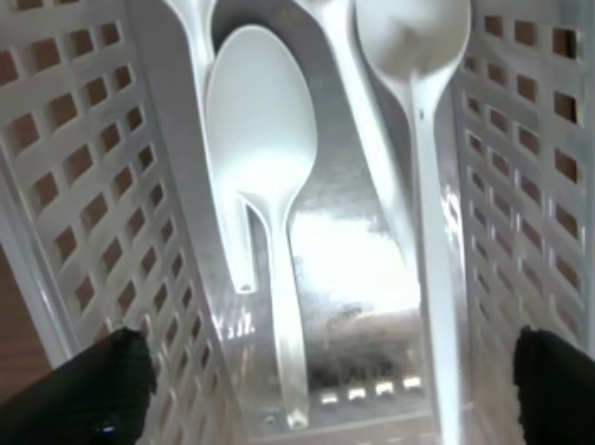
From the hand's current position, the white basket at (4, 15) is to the left.
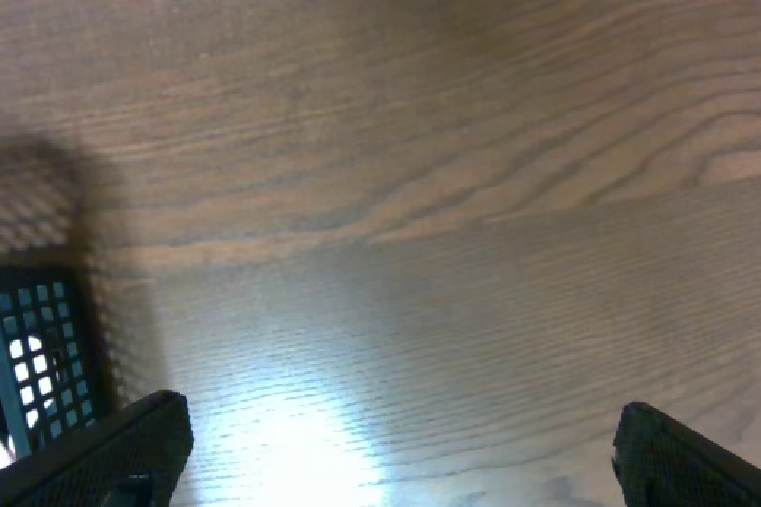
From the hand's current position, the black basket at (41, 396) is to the left.
